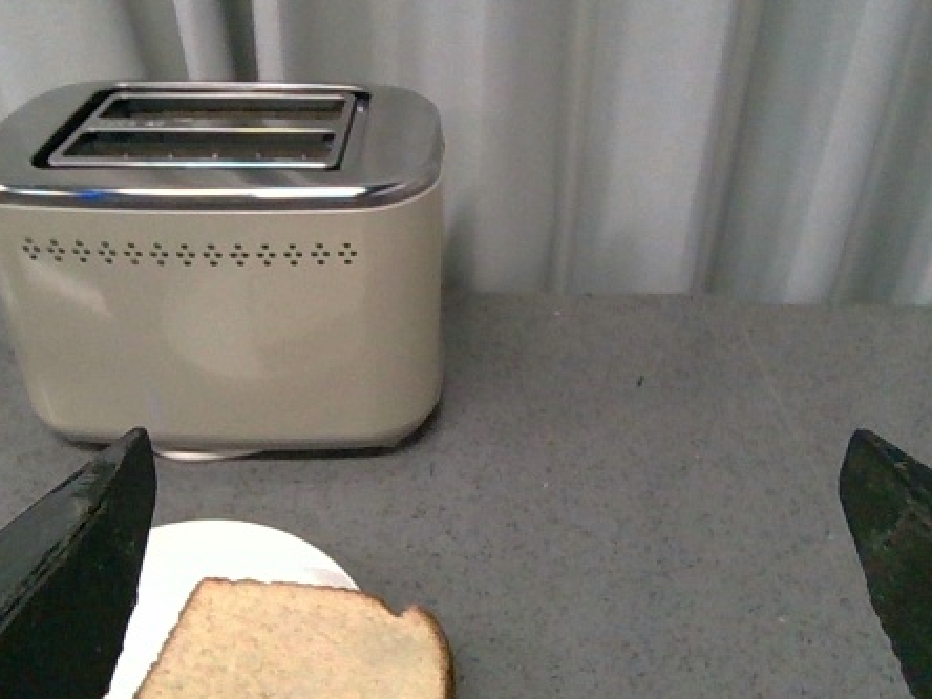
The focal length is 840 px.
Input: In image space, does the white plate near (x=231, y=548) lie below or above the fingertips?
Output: Below.
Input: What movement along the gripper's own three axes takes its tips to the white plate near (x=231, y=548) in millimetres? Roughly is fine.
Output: 101 millimetres to the left, 271 millimetres down, 221 millimetres forward.
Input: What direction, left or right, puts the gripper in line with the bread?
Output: Left.
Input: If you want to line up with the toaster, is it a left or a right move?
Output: Left.
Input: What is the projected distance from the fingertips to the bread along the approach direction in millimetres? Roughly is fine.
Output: Around 149 millimetres.
